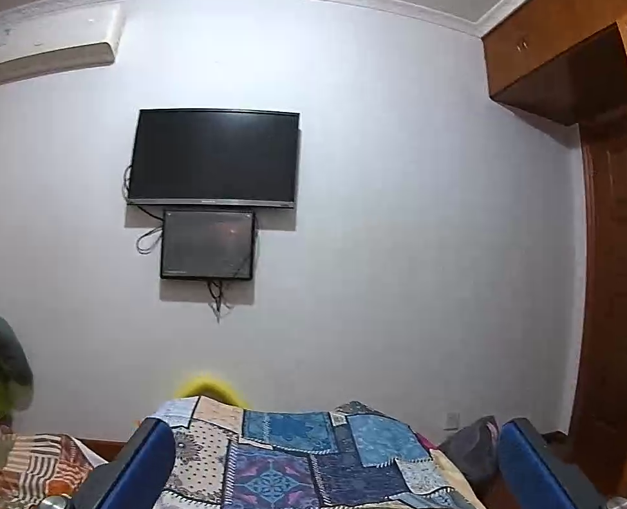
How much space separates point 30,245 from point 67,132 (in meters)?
0.560

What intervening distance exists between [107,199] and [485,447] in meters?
2.070

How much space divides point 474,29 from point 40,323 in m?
2.813

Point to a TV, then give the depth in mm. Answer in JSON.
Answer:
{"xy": [213, 158], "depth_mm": 1631}

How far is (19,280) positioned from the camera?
1.503 metres

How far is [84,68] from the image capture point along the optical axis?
1.622 metres

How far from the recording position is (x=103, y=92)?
1.635 metres

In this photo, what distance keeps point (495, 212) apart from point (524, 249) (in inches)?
10.91

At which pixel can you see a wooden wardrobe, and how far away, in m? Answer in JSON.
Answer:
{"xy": [619, 256], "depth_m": 1.686}

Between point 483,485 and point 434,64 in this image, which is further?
point 434,64

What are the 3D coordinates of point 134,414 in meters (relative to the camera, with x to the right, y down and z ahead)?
(-0.825, 0.693, 1.558)

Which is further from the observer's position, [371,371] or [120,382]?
[371,371]

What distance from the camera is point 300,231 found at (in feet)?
5.755

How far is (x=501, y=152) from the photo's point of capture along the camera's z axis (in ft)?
6.503

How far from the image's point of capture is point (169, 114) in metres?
1.607

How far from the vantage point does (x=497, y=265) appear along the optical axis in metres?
1.930

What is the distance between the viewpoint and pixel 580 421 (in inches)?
70.64

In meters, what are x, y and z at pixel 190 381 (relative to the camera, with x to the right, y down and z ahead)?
(-0.551, 0.546, 1.621)

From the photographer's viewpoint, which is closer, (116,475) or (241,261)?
(116,475)
